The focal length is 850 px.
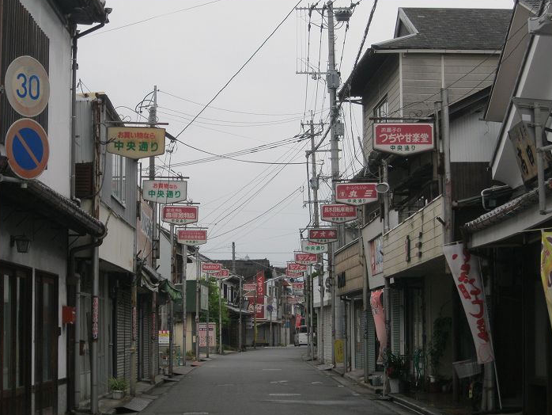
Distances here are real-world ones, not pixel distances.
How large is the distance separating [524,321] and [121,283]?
13.6 m

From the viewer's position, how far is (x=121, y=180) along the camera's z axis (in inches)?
961

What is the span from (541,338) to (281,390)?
11.5 meters

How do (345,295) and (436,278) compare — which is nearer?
(436,278)

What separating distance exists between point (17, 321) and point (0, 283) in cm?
126

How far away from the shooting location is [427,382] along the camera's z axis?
24829 mm

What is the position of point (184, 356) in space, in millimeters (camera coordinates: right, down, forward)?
(-4840, 7899, 44951)

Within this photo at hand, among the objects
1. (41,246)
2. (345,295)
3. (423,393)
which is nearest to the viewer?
(41,246)

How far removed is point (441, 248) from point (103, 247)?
25.6 ft

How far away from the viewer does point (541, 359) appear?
1663 cm

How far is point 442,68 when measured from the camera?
27.4 metres

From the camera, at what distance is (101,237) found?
18.3m

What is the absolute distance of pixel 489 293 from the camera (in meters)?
19.0

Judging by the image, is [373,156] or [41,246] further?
[373,156]

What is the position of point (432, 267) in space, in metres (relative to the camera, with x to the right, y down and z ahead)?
(4.22, 1.61, 22.90)

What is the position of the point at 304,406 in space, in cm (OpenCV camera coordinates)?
(68, 485, 2067)

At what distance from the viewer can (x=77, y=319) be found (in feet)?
60.8

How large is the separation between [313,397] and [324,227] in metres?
16.6

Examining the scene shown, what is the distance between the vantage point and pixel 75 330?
1853cm

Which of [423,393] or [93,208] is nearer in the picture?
[93,208]

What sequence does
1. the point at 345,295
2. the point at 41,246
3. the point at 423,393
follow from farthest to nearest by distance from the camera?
the point at 345,295
the point at 423,393
the point at 41,246

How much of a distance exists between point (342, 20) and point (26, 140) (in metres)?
27.7

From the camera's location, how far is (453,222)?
61.7 ft
